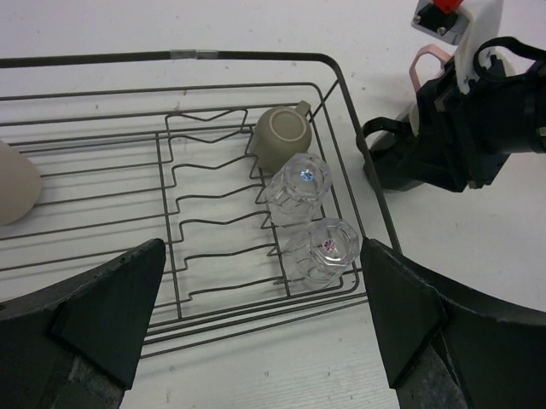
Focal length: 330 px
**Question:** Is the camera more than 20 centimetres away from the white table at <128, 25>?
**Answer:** yes

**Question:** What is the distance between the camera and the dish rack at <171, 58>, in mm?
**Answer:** Looks like 310 millimetres.

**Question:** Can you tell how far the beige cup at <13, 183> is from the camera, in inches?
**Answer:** Roughly 11 inches.

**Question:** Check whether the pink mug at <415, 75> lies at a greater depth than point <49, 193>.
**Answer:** yes

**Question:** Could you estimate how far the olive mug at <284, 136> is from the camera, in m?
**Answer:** Approximately 0.34 metres.

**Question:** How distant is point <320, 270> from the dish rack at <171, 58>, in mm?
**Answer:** Roughly 240 millimetres.

